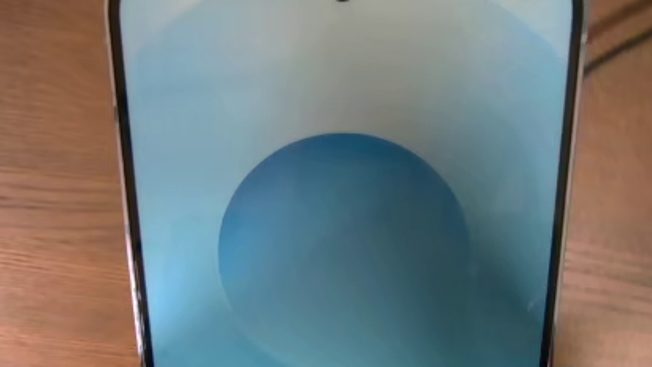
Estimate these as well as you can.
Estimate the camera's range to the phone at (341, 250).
0.083 metres.
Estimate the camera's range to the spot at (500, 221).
0.081 metres.
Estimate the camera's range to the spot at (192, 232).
0.083 metres.
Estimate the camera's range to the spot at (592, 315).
0.283 metres.
